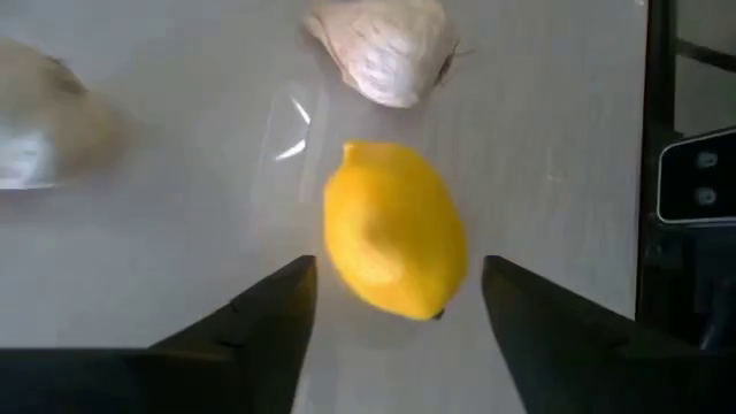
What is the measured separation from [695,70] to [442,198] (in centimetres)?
21.2

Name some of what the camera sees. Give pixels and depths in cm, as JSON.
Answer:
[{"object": "lemon", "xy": [395, 243], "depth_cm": 11.6}]

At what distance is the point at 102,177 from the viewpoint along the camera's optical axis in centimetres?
14.1

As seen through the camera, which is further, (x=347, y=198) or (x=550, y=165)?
(x=550, y=165)

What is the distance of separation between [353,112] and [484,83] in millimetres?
71

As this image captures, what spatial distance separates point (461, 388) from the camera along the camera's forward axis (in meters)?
0.164

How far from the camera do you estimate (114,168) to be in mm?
143

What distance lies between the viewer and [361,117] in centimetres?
17.0

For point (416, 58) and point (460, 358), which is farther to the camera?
point (460, 358)

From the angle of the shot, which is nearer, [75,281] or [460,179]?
[75,281]

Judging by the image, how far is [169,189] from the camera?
147mm

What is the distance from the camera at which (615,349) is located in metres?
0.058

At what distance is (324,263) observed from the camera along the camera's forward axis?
15.7 centimetres

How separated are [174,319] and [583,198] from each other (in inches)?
7.85

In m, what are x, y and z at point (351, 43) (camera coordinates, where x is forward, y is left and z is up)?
(0.146, 0.008, 0.066)

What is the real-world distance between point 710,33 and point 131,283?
0.345 m

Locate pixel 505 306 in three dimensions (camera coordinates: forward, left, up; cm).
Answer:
(9.1, -3.3, -2.4)

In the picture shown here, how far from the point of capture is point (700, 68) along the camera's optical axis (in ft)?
0.740
